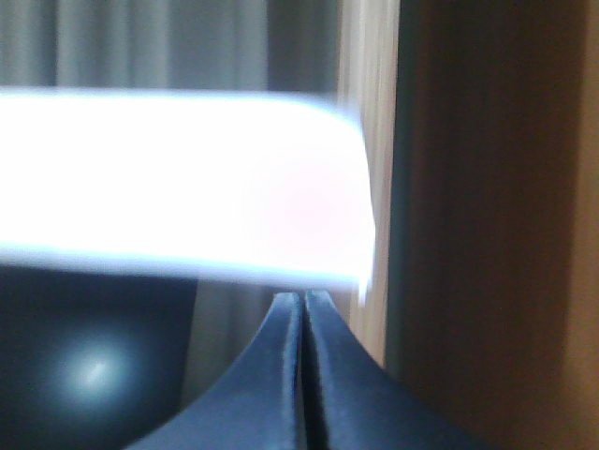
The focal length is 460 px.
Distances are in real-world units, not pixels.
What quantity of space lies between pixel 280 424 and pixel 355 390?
15 millimetres

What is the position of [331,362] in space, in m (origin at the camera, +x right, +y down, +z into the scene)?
(0.006, 0.027, 0.083)

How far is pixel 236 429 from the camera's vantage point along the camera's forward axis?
63 mm

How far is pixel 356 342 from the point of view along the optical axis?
0.09 m

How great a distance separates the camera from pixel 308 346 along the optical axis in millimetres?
99

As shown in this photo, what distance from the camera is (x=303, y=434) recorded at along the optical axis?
0.10 meters

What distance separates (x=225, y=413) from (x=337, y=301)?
239mm

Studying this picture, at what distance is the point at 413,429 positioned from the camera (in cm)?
6.2

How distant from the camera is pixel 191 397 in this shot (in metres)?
0.50

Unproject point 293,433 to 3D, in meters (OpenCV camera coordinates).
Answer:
(-0.001, 0.031, 0.065)

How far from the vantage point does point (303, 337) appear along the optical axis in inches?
4.09

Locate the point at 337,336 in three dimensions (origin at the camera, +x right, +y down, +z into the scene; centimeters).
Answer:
(0.8, 2.5, 9.2)

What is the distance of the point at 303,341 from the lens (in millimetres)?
104

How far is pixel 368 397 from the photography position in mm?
72
